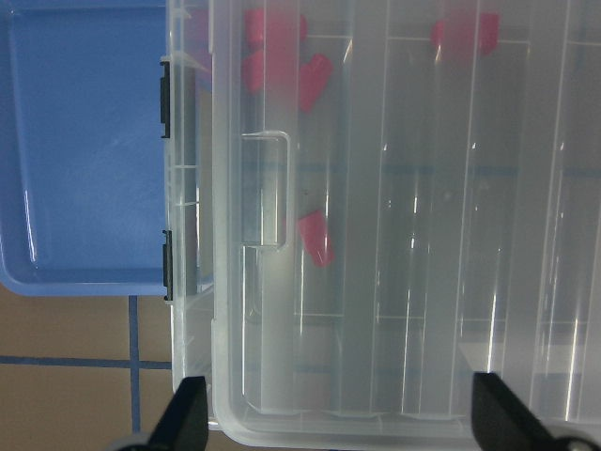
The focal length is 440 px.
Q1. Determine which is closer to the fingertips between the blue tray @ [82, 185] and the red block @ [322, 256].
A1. the red block

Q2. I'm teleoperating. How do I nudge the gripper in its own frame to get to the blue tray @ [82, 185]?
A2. left 25.8 cm, up 6.7 cm, forward 32.6 cm

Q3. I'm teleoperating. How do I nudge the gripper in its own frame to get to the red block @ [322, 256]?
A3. left 0.2 cm, up 3.1 cm, forward 9.4 cm

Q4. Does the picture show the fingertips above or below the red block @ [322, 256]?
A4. below

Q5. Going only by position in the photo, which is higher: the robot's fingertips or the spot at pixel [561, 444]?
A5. the robot's fingertips

